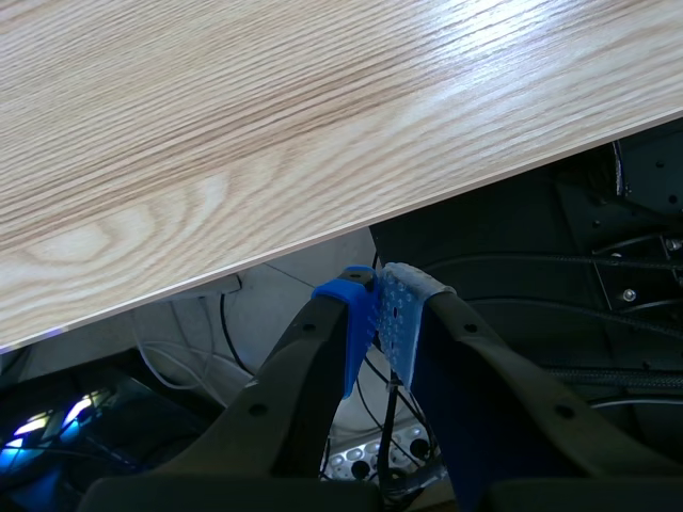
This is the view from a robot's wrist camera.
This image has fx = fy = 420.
**Looking at this photo, what's the depth of pixel (344, 330)? (Unit: cm) Digits only.**
10.0

**Which of these is closer to the viewer: pixel (441, 78) or pixel (450, 449)?**
pixel (450, 449)

**Is pixel (569, 245) nearer than 50 cm to the camera or not?**
yes

**Does pixel (391, 255) appear deeper in the image than pixel (232, 252)?**
yes

**Determine the distance from pixel (450, 449) to pixel (232, 252). (Unit: cm) Digits only.**
10.0

**what is distance of pixel (616, 291) to the camera
(Unit: cm) Digits only.**
33.6

**Compute the norm of the vector from pixel (391, 255) to pixel (569, 245). (Unit: cm) Digits only.**
14.9

**How distant is pixel (344, 330) from pixel (616, 291)? (Unit: cm) Digits only.**
32.3

